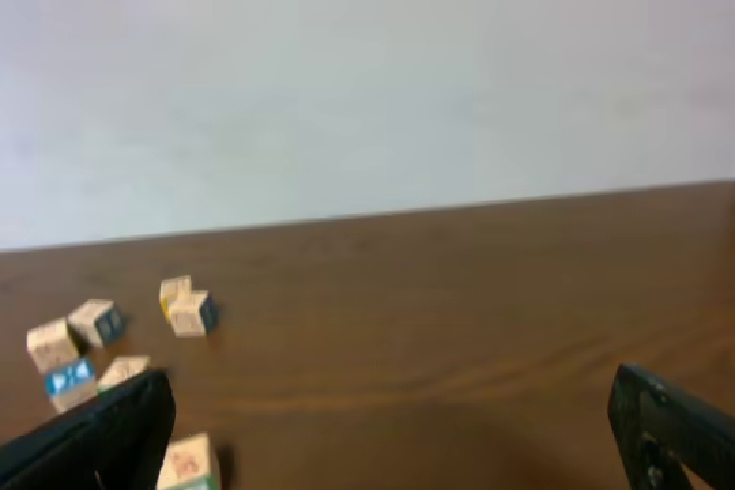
the blue-faced cube near 94,320 along-axis offset from fingertips	10.1 inches
the blue-faced cube near 94,320 offset left or right of the gripper	left 10.3 inches
